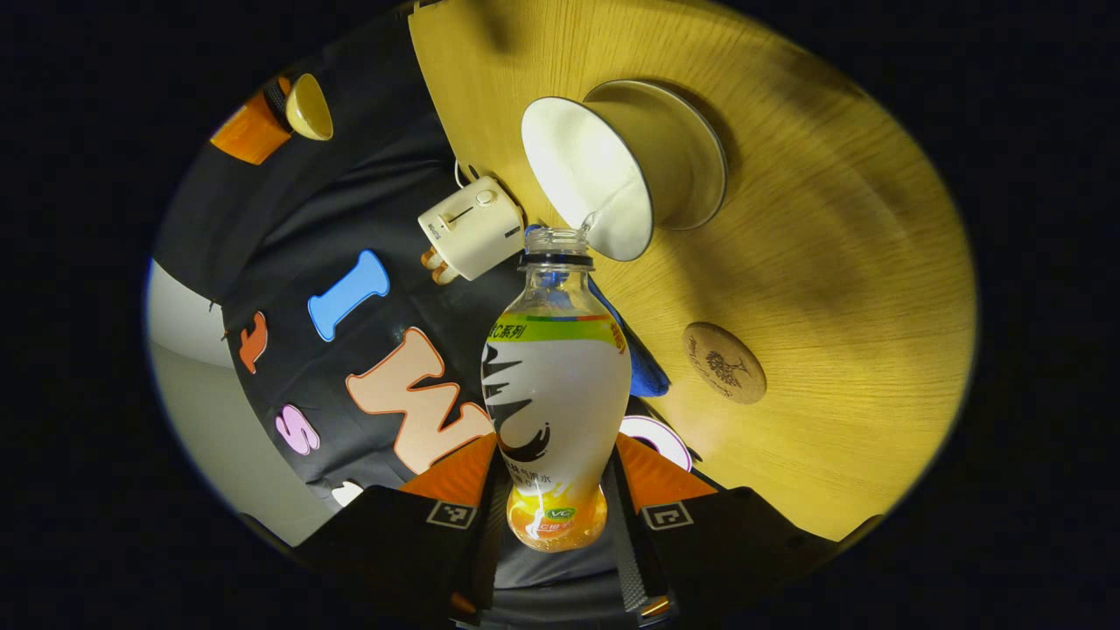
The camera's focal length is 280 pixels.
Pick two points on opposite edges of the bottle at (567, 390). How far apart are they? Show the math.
Actual span: about 5.2 cm
Endpoints: (484, 390), (628, 390)
Span in the image = 628 - 484 = 144 px
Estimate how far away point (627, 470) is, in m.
0.10
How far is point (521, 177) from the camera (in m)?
0.35
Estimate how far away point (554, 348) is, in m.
0.09
